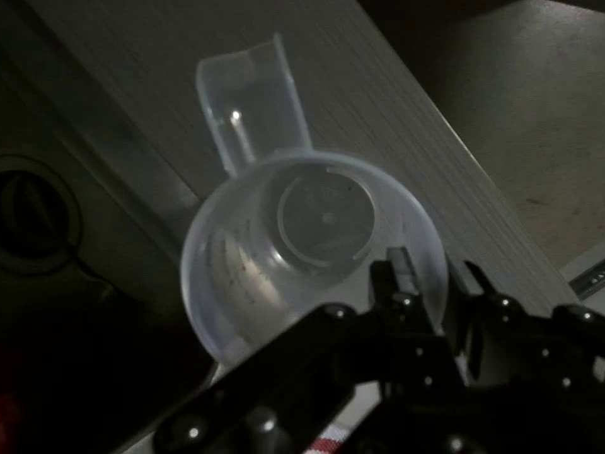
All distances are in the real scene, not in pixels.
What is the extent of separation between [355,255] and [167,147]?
0.104 metres

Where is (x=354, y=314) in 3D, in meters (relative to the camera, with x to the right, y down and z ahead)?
(0.014, 0.023, 0.120)

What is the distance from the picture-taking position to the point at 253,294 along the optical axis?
0.667ft

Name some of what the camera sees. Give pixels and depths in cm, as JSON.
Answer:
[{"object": "sink drain", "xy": [26, 215], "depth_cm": 45.3}]

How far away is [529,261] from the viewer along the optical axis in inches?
8.53

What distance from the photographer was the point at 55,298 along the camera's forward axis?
0.468 meters

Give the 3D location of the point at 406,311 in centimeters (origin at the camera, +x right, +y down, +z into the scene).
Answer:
(2.8, 2.3, 12.2)

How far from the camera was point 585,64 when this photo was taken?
3.339 feet

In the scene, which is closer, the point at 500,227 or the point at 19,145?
the point at 500,227

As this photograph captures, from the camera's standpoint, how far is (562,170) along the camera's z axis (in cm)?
108.2

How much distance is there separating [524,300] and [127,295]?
0.362 m

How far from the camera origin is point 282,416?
9.1cm

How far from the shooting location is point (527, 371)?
0.092 m

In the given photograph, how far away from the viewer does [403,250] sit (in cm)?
16.2

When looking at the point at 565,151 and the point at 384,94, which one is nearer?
the point at 384,94

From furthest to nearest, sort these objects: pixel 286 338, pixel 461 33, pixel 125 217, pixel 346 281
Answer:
pixel 461 33 > pixel 125 217 > pixel 346 281 > pixel 286 338

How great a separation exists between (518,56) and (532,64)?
0.038 m

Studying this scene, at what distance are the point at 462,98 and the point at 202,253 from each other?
1.051 meters
